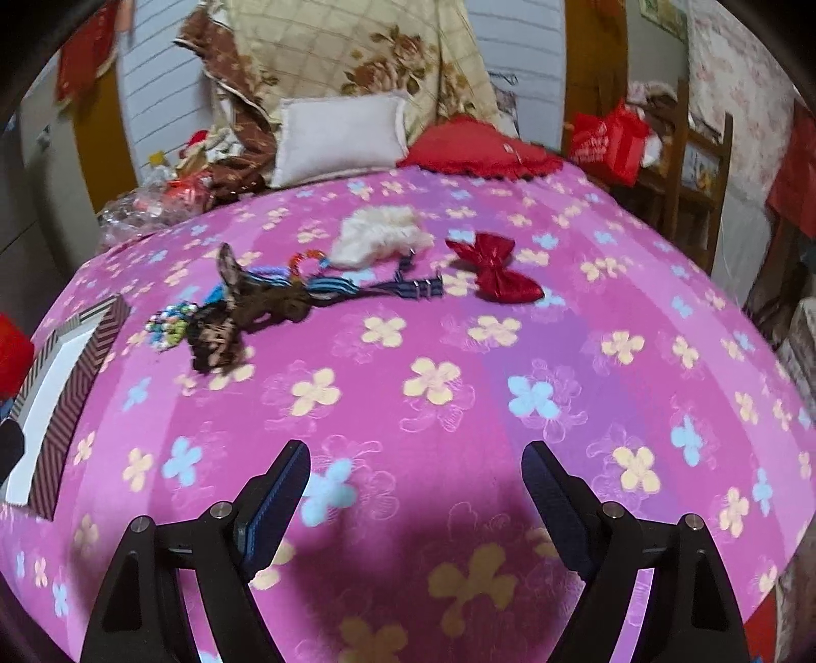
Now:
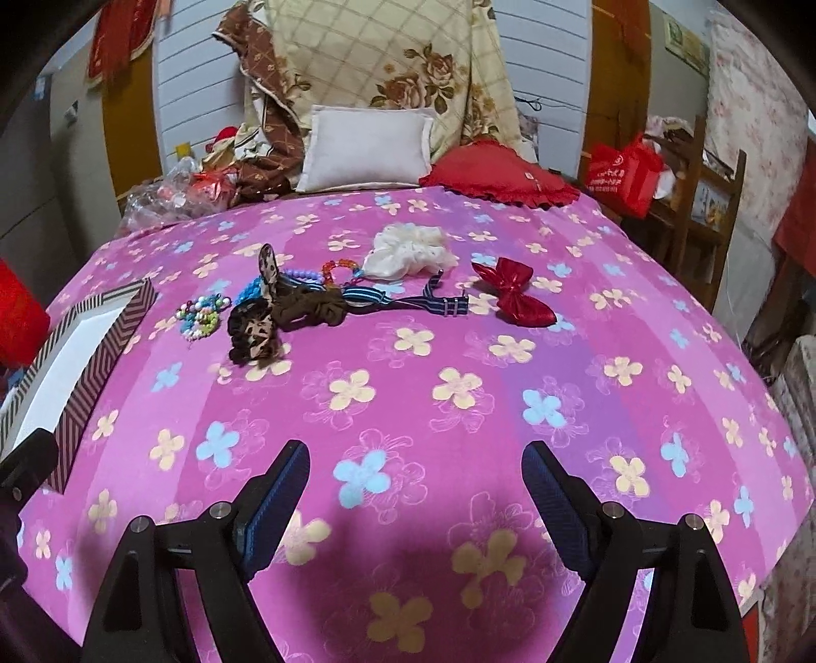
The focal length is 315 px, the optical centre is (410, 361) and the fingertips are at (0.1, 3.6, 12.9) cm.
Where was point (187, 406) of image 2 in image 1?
[155, 422]
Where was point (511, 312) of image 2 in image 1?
[491, 289]
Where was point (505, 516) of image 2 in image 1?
[490, 527]
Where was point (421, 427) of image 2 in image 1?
[391, 428]
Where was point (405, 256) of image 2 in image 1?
[372, 240]
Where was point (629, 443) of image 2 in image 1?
[634, 431]
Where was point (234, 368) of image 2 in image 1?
[199, 377]
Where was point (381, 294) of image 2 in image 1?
[348, 283]
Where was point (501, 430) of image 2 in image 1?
[483, 425]
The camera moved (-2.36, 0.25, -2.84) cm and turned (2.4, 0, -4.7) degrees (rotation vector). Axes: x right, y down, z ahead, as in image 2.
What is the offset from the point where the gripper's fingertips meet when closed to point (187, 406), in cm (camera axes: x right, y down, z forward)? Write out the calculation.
In image 1: (155, 422)
Lens distortion: too large to triangulate
Depth by eye: about 22.4 cm
Right of the camera: about -19.7 cm
Down from the camera: about 3.9 cm
From the fingertips = (right, down, depth) - fingertips = (-19.7, 3.9, 22.4) - (0.1, 3.6, 12.9) = (-19.8, 0.3, 9.5) cm
Between the fingers? no
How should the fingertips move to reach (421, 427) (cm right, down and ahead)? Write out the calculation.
In image 1: (391, 428)
Lens distortion: small
With the camera's turn undone = (391, 428) rotated by (-2.4, 0, 4.7) degrees = (385, 440)
Disparity in x = 385 - 421 = -36 px
Pixels from centre = 385 - 410 = -25 px
Depth = (focal length * move right - pixels from centre * move ahead) / disparity = (315 * (-2.36) - (-25) * (-2.84)) / (-36) = (-743.4 - 71) / (-36) = -814.4 / (-36) = 22.6 cm
Right of the camera = (x - centre x) * depth / focal length = (421 - 410) * 22.6 / 315 = 0.8 cm
Down from the camera = (y - centre y) * depth / focal length = (427 - 361) * 22.6 / 315 = 4.7 cm
From the fingertips = (right, down, depth) - fingertips = (0.8, 4.7, 22.6) - (0.1, 3.6, 12.9) = (0.7, 1.1, 9.7) cm
Between the fingers? no
